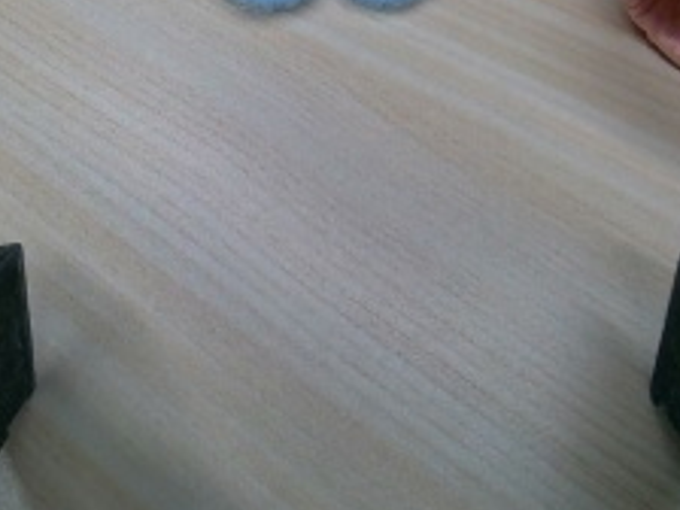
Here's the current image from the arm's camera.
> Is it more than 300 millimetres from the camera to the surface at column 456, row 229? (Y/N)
N.
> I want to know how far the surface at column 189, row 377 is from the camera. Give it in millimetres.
98 millimetres.
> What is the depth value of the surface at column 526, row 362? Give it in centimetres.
10.3 centimetres.
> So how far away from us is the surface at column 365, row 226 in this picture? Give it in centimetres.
11.1 centimetres.
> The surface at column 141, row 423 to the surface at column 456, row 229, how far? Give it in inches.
2.3 inches.
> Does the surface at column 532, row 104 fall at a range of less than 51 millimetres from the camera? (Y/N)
N.
